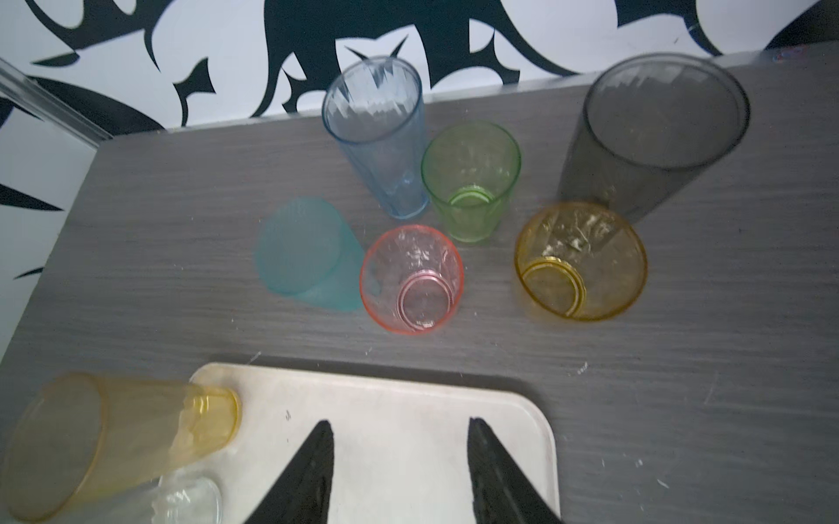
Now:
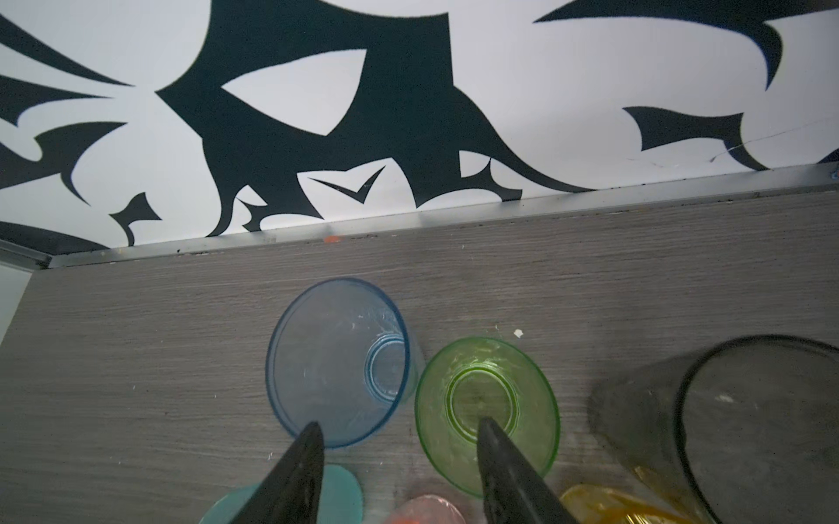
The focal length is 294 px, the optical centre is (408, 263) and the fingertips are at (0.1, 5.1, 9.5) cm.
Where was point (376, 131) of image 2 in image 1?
out of view
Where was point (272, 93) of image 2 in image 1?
out of view
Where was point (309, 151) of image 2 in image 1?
[349, 13]
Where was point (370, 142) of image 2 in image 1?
[398, 4]
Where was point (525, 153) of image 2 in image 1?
[523, 25]
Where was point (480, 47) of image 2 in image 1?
out of view
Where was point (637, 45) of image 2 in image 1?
out of view
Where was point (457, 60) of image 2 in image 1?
out of view
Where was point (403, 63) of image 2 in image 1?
out of view
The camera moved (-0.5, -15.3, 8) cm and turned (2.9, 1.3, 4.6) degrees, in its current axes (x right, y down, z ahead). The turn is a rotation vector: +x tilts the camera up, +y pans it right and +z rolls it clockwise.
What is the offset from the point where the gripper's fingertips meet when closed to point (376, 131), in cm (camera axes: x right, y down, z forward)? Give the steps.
Same point in image 1: out of view, so can't triangulate
Depth ≈ 25.7 cm
Right of the camera ≈ -2.8 cm
Down from the camera ≈ -10.8 cm
From the fingertips = (right, down, depth) − fingertips = (-2.8, -10.8, 25.7) − (0.1, 5.1, 9.5) = (-2.9, -15.9, 16.2) cm
Would closing now pinch that exact spot? no
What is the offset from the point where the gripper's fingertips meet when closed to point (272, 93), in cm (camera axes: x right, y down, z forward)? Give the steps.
Same point in image 1: out of view, so can't triangulate
Depth ≈ 23.0 cm
Right of the camera ≈ -10.7 cm
Down from the camera ≈ -12.4 cm
From the fingertips = (right, down, depth) − fingertips = (-10.7, -12.4, 23.0) − (0.1, 5.1, 9.5) = (-10.8, -17.5, 13.5) cm
Would closing now pinch that exact spot? no
